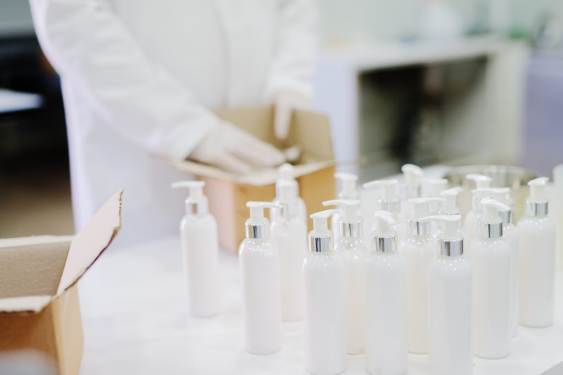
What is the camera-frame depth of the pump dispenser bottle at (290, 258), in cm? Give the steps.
Opposite edges: (281, 179), (299, 320)
Physical size across the view ≈ 20.0 cm
Apparent size = √((299 − 281)² + (320 − 179)²) = 142 px
Focal length ≈ 580 px
Depth = focal length × physical size ÷ apparent size = 580 × 20.0 ÷ 142 = 81.7 cm
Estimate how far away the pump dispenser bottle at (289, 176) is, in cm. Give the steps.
Opposite edges: (286, 163), (304, 224)
Physical size across the view ≈ 9.9 cm
Apparent size = √((304 − 286)² + (224 − 163)²) = 64 px
Depth = focal length × physical size ÷ apparent size = 580 × 9.9 ÷ 64 = 89.7 cm
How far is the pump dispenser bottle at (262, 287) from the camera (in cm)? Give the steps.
Opposite edges: (260, 201), (259, 354)
Physical size across the view ≈ 19.2 cm
Apparent size = √((260 − 259)² + (354 − 201)²) = 153 px
Depth = focal length × physical size ÷ apparent size = 580 × 19.2 ÷ 153 = 72.8 cm
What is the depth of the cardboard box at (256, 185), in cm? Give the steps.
Opposite edges: (174, 165), (335, 165)
Physical size across the view ≈ 30.8 cm
Apparent size = 335 − 174 = 161 px
Depth = focal length × physical size ÷ apparent size = 580 × 30.8 ÷ 161 = 111.0 cm
